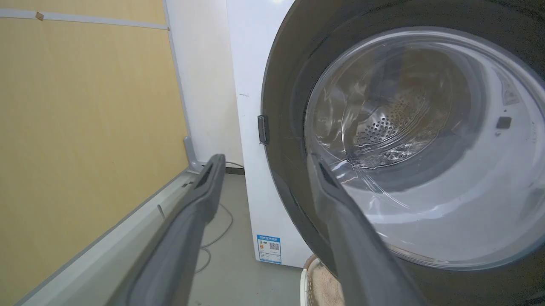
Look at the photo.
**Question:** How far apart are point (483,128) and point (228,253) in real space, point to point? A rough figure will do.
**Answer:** 770 mm

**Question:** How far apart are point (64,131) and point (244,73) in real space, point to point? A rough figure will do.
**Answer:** 588 mm

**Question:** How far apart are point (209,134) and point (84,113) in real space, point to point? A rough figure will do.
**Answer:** 578 mm

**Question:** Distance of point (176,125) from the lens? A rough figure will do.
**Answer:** 1060 mm

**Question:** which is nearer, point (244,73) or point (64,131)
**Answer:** Point (244,73)

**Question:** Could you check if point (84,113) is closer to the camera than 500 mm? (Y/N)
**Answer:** N

